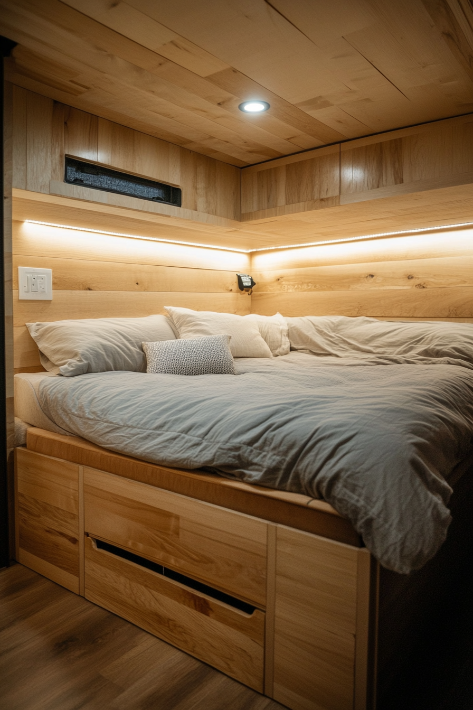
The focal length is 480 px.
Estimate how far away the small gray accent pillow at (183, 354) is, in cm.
198.8
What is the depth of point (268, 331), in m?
2.717
